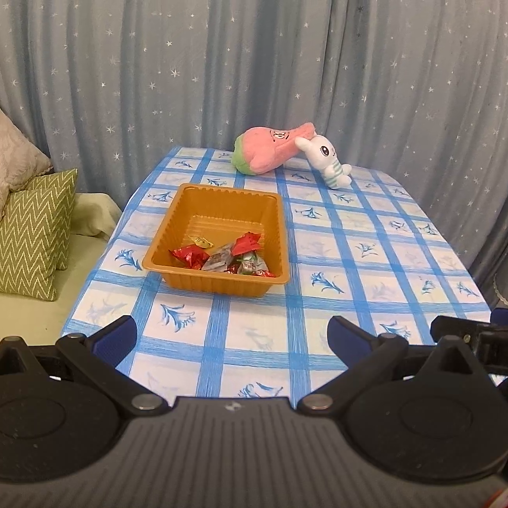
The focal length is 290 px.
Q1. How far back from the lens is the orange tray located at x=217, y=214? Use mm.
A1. Looks like 618 millimetres.

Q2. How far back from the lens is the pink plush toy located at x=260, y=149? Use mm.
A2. Looks like 737 millimetres.

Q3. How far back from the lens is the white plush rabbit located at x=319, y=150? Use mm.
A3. Looks like 715 millimetres.

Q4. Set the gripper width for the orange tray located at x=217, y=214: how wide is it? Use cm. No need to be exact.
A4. 21 centimetres or so.

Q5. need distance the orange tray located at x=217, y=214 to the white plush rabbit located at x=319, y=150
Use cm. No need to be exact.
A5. I get 33 centimetres.

